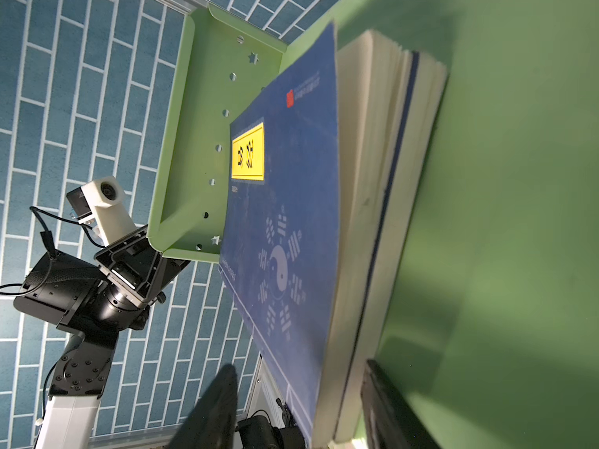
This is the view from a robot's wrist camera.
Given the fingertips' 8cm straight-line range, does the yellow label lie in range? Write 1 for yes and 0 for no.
0
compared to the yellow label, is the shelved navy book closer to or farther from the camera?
closer
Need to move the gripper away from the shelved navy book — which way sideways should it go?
left
